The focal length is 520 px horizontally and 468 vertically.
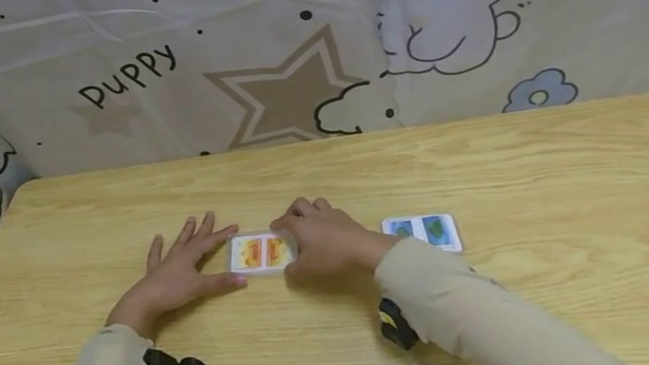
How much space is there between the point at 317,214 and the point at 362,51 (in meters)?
0.22

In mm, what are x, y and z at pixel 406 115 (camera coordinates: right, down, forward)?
(108, -99, 698)

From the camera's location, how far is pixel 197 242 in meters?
0.60

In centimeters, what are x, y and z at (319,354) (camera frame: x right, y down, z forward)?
(-0.7, 18.0, 52.5)

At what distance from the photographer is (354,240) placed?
49.9 centimetres

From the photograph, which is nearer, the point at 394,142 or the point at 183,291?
the point at 183,291

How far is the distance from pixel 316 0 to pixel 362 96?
164 millimetres

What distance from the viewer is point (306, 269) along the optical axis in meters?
0.54

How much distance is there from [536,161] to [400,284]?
0.31m

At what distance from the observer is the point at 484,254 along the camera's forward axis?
581 mm

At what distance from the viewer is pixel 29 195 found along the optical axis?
0.71 meters

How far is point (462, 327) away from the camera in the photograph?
1.347 feet

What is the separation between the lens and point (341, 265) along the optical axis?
512 millimetres

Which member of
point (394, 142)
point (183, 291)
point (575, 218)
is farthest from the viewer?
point (394, 142)

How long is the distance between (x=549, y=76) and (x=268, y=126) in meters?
0.36

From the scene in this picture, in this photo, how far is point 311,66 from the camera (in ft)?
2.01

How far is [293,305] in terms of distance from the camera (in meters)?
0.56

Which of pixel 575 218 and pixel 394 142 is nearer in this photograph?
pixel 575 218

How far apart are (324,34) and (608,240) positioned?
1.238ft

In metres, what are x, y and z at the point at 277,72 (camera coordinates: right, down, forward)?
(-0.056, -0.148, 0.612)

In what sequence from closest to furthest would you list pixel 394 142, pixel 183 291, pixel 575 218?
pixel 183 291 < pixel 575 218 < pixel 394 142

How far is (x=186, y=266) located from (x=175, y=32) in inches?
11.23
